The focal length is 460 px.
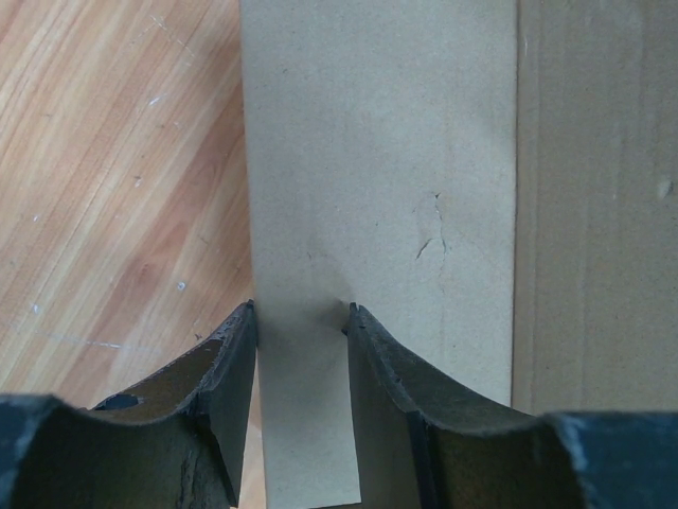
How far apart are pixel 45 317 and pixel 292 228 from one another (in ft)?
0.364

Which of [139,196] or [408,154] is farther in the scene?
[139,196]

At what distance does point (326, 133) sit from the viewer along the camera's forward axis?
141 mm

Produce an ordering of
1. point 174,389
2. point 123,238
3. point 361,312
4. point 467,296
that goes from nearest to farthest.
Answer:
1. point 174,389
2. point 361,312
3. point 467,296
4. point 123,238

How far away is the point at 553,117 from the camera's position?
0.497 feet

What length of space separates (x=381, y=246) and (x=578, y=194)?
66 mm

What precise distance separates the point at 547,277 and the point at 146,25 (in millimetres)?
174

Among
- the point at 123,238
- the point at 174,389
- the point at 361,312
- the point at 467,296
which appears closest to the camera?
the point at 174,389

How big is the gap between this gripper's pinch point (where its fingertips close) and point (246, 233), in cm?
5.7

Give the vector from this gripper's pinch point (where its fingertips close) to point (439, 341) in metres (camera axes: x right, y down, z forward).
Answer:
(0.045, 0.010, 0.006)

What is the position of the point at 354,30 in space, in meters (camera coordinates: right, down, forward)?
(0.004, -0.068, 0.139)

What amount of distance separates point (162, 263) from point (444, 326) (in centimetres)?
11.2

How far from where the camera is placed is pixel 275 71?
0.137 m

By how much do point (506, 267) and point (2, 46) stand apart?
19.9cm

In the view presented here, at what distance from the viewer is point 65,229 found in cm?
17.1

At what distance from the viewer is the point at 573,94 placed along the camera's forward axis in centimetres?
14.9

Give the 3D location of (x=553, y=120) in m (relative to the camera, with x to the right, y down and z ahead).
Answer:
(0.069, -0.043, 0.152)

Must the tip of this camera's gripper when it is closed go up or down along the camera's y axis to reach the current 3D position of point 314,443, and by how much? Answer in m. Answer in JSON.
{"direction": "down", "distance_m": 0.044}

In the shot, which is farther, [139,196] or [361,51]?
[139,196]

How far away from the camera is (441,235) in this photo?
15.2 cm

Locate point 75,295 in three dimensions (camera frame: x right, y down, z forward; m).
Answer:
(-0.105, 0.016, 0.175)

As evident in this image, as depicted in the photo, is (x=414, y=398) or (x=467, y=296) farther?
(x=467, y=296)

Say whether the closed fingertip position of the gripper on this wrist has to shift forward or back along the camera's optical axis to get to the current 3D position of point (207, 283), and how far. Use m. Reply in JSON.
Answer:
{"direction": "forward", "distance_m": 0.039}

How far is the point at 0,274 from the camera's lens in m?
0.167

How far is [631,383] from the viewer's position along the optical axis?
15.5cm

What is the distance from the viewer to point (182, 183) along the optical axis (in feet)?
0.596

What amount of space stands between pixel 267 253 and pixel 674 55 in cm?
13.2
